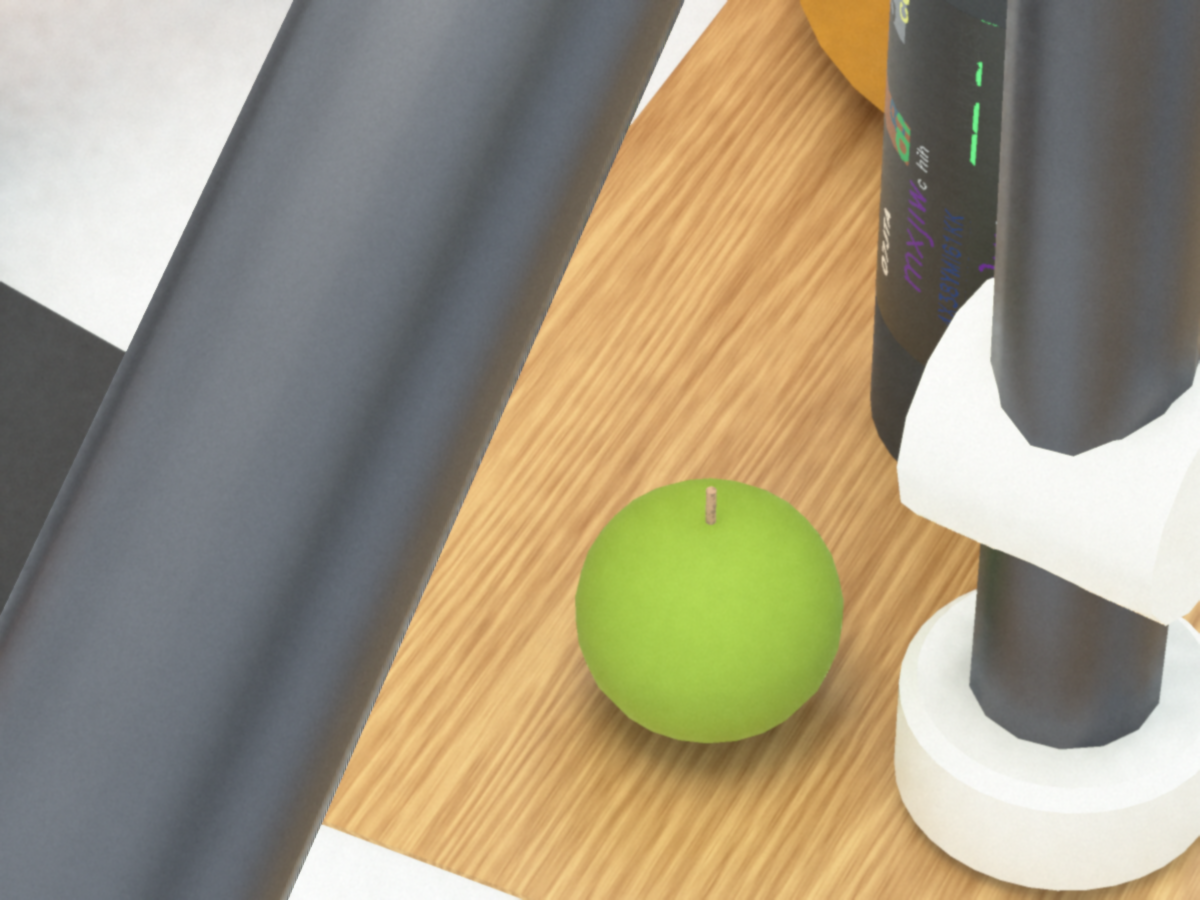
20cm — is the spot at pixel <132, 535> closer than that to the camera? no
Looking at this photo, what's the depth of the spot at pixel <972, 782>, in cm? 98.9cm
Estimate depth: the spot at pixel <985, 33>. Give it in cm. 100.1cm
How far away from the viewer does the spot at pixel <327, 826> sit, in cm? 102.5cm
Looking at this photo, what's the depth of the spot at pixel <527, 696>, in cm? 105.4cm
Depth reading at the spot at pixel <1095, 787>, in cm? 98.3cm
